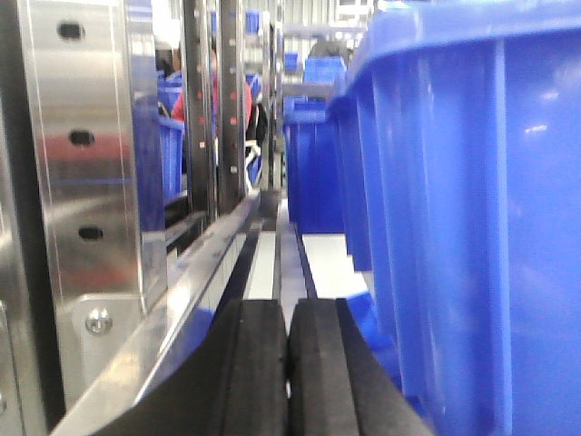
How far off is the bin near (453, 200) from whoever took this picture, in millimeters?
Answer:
approximately 169 mm
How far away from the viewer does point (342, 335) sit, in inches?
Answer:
approximately 3.6 in
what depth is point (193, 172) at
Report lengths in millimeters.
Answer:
approximately 861 mm
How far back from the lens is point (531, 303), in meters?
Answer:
approximately 0.166 m
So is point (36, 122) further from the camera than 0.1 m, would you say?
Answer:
yes
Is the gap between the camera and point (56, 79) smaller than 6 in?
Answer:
no
